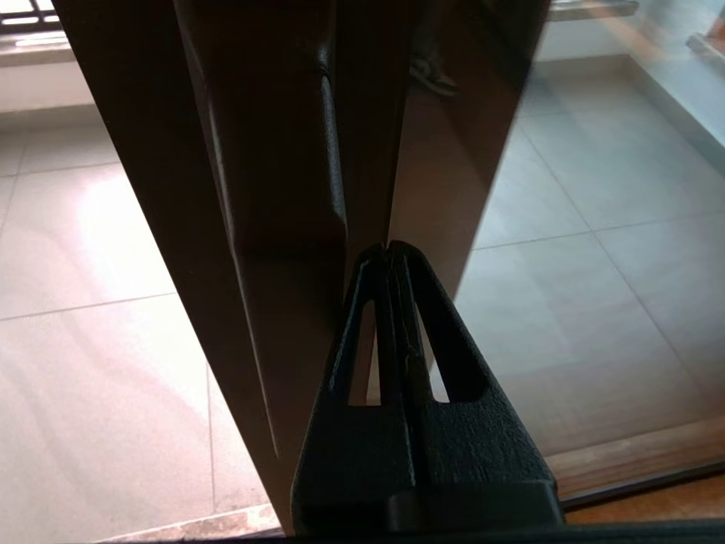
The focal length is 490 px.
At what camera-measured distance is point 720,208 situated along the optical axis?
1653 millimetres

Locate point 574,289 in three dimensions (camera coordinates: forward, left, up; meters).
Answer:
(1.424, -0.605, -0.047)

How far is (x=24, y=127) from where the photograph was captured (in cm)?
166.4

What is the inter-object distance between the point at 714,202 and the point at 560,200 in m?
0.52

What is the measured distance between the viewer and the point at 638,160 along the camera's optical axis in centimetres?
176.5

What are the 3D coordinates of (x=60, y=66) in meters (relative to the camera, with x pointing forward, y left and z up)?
(1.544, 0.989, 0.669)

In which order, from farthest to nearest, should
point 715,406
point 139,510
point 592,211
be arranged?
1. point 592,211
2. point 715,406
3. point 139,510

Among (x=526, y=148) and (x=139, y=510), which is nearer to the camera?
(x=139, y=510)

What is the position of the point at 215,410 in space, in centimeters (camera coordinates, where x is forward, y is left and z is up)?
(113.1, 34.7, -32.3)

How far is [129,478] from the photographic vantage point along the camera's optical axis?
1029 mm

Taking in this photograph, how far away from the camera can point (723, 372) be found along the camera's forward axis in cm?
132.6

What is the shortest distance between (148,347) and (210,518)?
17.81 inches

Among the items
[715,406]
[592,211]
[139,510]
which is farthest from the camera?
[592,211]

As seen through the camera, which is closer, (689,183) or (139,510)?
(139,510)

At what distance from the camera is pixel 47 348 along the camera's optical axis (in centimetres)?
119.4

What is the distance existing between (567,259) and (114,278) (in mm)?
1321

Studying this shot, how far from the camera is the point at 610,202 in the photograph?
1.65 meters

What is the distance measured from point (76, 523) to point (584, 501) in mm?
1094

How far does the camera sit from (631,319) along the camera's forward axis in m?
1.38

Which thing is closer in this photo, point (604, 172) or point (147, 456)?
point (147, 456)

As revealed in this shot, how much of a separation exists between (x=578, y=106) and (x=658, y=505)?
144.3cm

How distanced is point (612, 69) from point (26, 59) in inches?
84.44

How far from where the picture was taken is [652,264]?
149.7 cm
